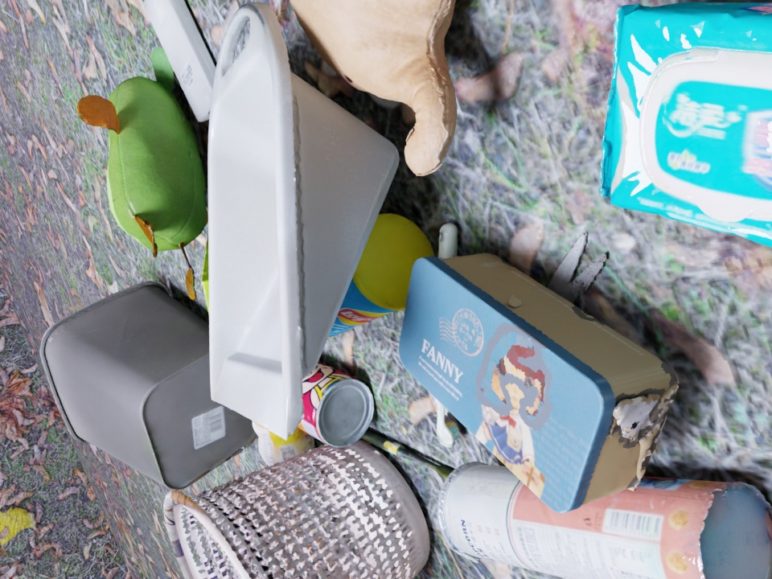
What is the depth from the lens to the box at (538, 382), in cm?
44.4
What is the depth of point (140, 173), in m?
0.69
